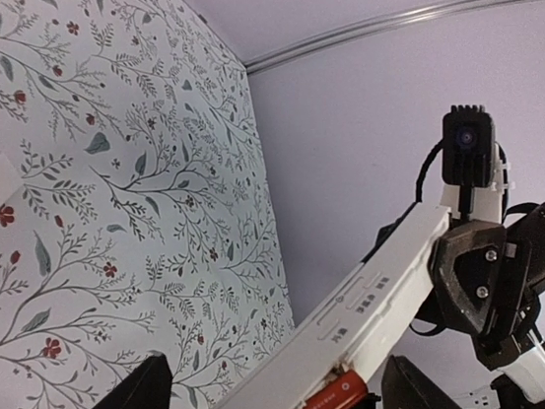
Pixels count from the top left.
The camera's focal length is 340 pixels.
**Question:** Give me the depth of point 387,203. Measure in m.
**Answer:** The camera is separated from point 387,203 by 0.673 m.

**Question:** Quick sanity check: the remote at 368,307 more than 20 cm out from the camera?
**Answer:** no

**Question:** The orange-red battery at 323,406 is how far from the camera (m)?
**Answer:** From the lens, the orange-red battery at 323,406 is about 0.085 m away.

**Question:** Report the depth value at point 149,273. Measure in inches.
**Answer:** The camera is separated from point 149,273 by 12.0 in.

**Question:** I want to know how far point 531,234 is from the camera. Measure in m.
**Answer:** The distance from the camera to point 531,234 is 0.215 m.

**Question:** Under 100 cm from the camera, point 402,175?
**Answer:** yes

